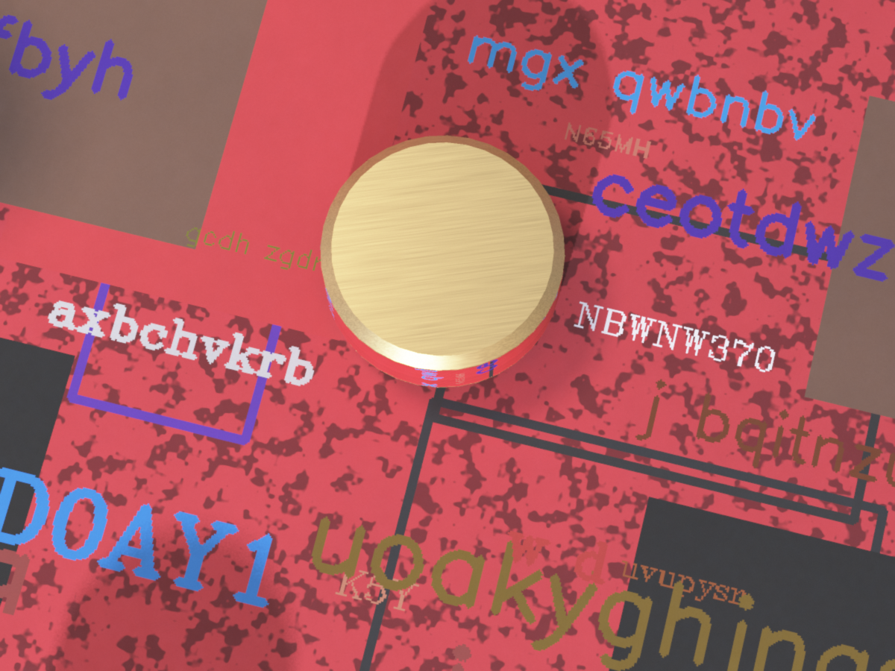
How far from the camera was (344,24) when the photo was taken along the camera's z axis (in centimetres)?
82.0

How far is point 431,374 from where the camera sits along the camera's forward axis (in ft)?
2.505

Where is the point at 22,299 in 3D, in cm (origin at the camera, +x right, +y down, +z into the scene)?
(-15.3, -1.3, 79.4)

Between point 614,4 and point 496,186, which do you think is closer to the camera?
point 496,186

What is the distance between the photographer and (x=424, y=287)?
2.491 ft

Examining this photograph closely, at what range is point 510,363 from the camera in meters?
0.779

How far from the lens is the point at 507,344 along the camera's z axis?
2.483 ft

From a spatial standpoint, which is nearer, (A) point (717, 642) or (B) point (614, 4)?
(A) point (717, 642)

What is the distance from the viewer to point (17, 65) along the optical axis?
2.678ft

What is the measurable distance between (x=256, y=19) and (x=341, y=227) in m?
0.104

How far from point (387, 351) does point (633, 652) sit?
0.135 meters

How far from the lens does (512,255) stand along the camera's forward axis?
76.2 centimetres

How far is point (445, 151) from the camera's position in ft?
2.530

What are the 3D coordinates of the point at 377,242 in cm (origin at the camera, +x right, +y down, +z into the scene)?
(-2.4, -3.2, 76.3)

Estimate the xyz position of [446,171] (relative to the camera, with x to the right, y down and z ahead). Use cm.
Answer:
(0.0, -5.7, 77.0)

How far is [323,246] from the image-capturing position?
2.513 ft

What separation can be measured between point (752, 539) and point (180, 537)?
20.1 cm

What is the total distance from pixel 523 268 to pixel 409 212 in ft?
0.145

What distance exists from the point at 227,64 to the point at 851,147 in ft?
0.760

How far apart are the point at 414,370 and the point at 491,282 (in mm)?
40
